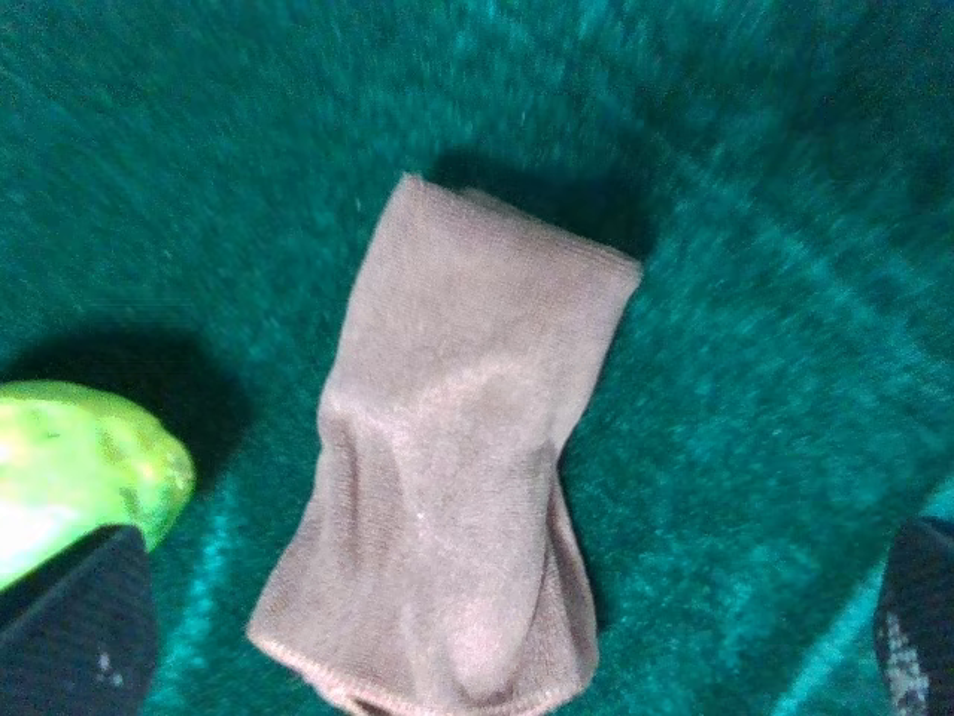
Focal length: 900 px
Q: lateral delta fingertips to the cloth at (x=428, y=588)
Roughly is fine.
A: left by 2 centimetres
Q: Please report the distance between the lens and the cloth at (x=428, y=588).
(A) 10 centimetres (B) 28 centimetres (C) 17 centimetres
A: B
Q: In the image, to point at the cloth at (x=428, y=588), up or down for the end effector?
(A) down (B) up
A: A
